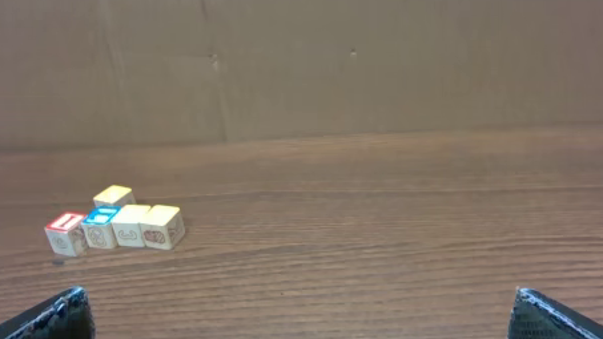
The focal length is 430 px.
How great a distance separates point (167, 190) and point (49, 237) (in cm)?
13.9

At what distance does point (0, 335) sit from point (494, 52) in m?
0.601

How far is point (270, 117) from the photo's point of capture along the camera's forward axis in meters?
0.628

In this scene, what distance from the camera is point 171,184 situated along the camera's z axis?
1.783 feet

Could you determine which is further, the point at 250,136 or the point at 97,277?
the point at 250,136

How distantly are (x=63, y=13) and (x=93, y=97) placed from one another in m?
0.122

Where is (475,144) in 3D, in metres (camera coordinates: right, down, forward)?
(0.229, -0.034, 0.566)

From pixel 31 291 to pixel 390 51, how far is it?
483mm

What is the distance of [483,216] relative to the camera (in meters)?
0.426

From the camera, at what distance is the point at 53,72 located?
2.046ft

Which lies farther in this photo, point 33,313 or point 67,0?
point 67,0

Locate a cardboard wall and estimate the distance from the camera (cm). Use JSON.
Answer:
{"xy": [409, 23], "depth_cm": 54.8}

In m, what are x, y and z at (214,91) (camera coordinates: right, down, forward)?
(-0.123, -0.113, 0.615)

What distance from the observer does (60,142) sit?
0.681m

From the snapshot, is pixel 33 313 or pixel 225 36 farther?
pixel 225 36

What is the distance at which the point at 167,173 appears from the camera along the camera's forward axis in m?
0.571

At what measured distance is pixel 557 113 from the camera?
0.590 meters

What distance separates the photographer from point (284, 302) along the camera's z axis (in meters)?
0.349
